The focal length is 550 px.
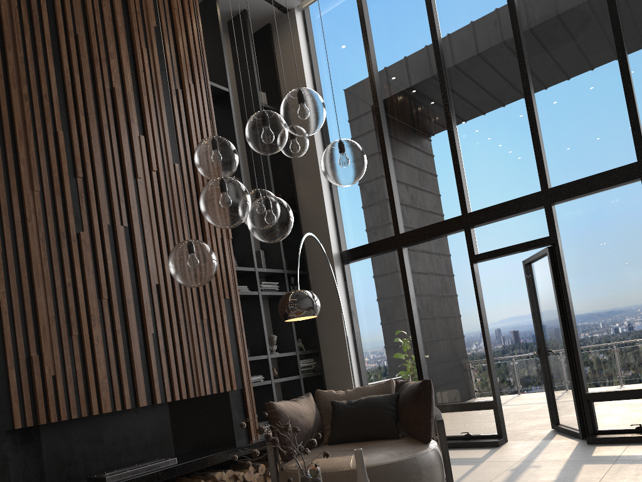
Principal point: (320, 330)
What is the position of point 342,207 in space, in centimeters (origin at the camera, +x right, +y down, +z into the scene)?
(27, -160, 713)

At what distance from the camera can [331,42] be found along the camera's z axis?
7.11 meters

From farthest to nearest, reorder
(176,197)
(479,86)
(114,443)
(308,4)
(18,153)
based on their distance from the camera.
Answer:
(308,4) → (479,86) → (176,197) → (114,443) → (18,153)

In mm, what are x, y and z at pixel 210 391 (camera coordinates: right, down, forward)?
(-1083, 598, 5399)

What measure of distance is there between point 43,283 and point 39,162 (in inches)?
39.0

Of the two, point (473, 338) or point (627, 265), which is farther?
point (473, 338)

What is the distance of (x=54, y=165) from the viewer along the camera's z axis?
4.47 m

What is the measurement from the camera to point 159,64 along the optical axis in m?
5.54

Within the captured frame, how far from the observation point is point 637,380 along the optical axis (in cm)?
516

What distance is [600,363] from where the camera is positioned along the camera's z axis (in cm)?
535

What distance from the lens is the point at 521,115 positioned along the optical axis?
5701 mm

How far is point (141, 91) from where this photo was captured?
528 cm

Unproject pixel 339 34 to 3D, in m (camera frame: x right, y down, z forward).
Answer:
(0.24, -3.79, 7.03)

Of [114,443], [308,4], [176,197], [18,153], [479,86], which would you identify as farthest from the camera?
[308,4]

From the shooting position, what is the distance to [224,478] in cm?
512

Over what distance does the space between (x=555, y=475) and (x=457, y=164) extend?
3.45 metres

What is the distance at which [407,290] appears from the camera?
6.48 m

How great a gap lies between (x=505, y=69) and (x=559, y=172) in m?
1.29

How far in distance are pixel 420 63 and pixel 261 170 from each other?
226 cm

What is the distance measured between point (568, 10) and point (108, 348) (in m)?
5.40

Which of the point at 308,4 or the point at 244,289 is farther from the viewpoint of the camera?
the point at 308,4

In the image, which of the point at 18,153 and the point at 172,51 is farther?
the point at 172,51

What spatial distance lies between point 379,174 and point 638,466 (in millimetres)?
4274
